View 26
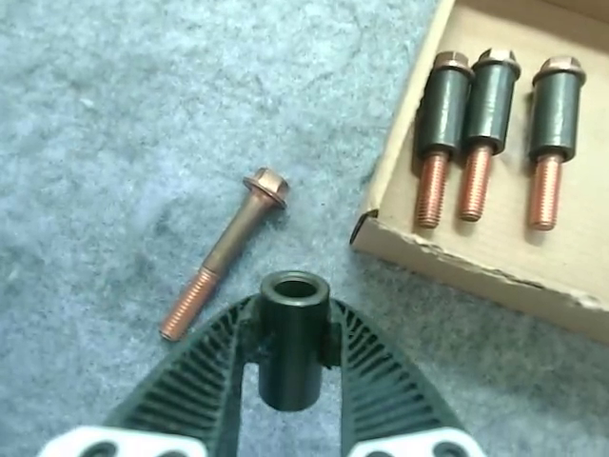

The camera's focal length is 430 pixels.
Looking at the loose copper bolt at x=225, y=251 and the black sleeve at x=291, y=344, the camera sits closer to the black sleeve.
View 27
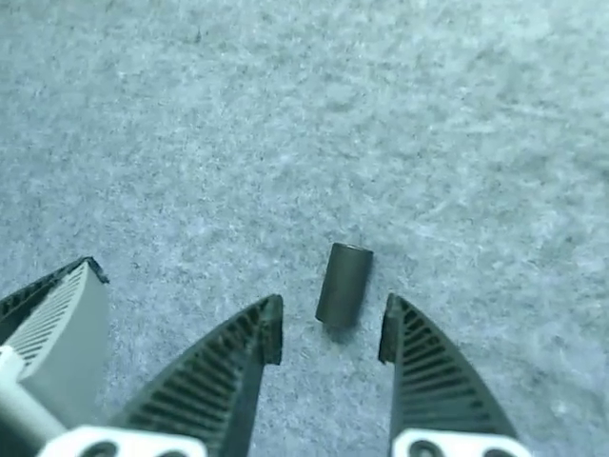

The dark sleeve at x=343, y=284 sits 17.8 centimeters from the camera.
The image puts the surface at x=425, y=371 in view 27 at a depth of 9.5 centimeters.
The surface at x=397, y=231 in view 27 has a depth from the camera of 18.5 centimeters.
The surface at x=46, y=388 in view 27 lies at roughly 11.3 centimeters from the camera.
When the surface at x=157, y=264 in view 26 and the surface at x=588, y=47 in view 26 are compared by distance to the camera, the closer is the surface at x=157, y=264 in view 26.
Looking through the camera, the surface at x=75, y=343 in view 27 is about 13.0 centimeters away.
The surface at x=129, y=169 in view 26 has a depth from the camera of 18.0 centimeters.
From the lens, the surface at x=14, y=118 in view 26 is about 18.4 centimeters away.
